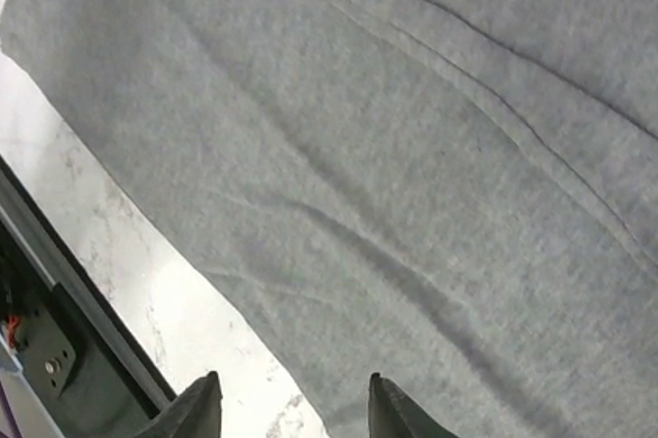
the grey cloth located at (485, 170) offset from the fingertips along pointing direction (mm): 93
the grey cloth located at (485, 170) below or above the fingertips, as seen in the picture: above
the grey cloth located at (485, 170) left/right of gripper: right
